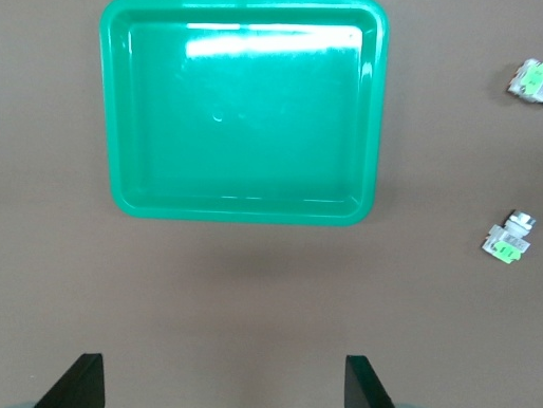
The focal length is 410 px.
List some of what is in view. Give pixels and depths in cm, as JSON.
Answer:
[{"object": "tray", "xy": [243, 111], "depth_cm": 51.0}]

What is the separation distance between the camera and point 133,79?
502 millimetres

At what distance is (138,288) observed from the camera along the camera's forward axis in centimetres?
57.6

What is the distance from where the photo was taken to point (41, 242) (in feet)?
1.849

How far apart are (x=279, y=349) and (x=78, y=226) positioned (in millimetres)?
335

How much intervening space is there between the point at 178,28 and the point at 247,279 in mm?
335

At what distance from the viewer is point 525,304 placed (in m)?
0.563

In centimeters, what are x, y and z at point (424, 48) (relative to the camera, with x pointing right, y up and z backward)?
(17.8, 18.2, -48.7)

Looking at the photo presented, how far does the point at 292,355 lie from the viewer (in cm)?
59.5

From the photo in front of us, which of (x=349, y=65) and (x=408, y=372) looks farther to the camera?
(x=408, y=372)

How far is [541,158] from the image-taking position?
515 mm

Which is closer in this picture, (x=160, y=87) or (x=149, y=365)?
(x=160, y=87)

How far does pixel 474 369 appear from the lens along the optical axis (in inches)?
23.19

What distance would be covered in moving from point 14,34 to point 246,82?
29.8 centimetres

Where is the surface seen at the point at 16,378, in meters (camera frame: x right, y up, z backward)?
(-0.407, -0.279, -0.624)

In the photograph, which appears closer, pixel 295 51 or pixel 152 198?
pixel 295 51

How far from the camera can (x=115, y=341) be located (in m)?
0.600

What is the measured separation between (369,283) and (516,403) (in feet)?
0.938
